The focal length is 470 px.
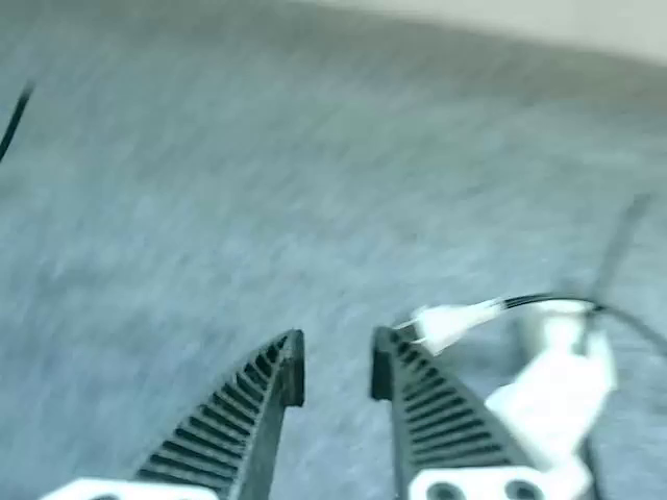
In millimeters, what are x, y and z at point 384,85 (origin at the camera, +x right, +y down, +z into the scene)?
(30, -133, 379)

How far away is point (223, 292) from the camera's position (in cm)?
24.7

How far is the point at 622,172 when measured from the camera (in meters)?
0.356

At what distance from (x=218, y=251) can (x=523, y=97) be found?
0.956 ft

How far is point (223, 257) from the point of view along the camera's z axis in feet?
0.854

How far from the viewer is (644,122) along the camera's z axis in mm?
406

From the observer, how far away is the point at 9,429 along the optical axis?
0.191 metres

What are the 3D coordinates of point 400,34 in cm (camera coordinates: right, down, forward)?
(4.9, -19.8, 43.3)

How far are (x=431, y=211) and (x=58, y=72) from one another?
277 millimetres

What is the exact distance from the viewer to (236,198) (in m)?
0.287

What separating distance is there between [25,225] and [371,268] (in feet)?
0.607

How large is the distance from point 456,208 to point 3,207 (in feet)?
0.855

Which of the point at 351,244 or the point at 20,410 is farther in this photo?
the point at 351,244

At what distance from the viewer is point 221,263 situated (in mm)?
258

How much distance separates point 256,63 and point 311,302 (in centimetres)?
22.1

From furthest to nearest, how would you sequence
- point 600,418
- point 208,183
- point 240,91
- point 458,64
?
point 458,64 > point 240,91 > point 208,183 > point 600,418

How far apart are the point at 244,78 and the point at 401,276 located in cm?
20.4

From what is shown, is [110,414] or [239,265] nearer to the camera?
[110,414]

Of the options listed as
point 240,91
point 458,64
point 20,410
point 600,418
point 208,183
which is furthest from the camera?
point 458,64

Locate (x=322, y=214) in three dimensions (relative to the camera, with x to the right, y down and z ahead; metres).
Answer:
(-0.015, -0.022, 0.285)

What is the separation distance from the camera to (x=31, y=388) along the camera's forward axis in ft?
0.663

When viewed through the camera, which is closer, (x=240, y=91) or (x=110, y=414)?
(x=110, y=414)

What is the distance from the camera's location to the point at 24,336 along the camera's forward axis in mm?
213
